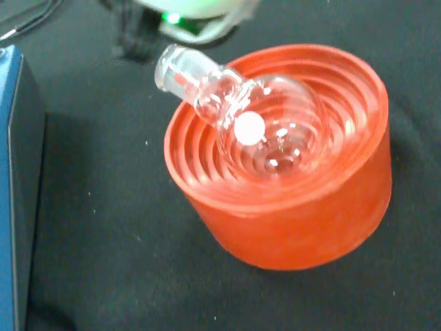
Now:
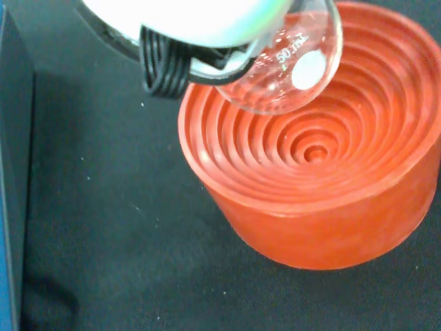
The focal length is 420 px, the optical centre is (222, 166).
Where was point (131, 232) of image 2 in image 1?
[130, 261]
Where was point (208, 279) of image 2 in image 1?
[201, 305]
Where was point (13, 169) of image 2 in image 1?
[23, 202]
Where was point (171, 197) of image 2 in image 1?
[169, 228]
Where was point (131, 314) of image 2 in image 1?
out of view
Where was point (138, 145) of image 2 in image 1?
[140, 180]
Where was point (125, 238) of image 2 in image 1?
[125, 267]
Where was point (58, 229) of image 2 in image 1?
[63, 259]
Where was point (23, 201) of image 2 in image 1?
[31, 232]
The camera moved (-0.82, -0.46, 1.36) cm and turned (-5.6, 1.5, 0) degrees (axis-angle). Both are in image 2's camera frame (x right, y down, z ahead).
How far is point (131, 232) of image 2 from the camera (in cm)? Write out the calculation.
Match in image 1: (130, 261)
Lens distortion: small
With the camera's turn undone = (130, 261) rotated by (5.6, -1.5, 0) degrees = (120, 219)
Shift in y = 219 - 232 = -13 px
Pixels from centre = 219 - 166 = 53 px
Depth = (focal length · move down - pixels from centre · move ahead) / shift = (420 · (-0.46) - 53 · 1.36) / (-13) = (-193.2 - 72.08) / (-13) = -265.28 / (-13) = 20.4 cm
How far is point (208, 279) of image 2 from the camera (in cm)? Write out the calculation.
Match in image 1: (201, 305)
Lens distortion: small
With the camera's turn undone = (201, 305) rotated by (5.6, -1.5, 0) degrees = (191, 261)
Shift in y = 261 - 279 = -18 px
Pixels from centre = 261 - 166 = 95 px
Depth = (focal length · move down - pixels from centre · move ahead) / shift = (420 · (-0.46) - 95 · 1.36) / (-18) = (-193.2 - 129.2) / (-18) = -322.4 / (-18) = 17.9 cm
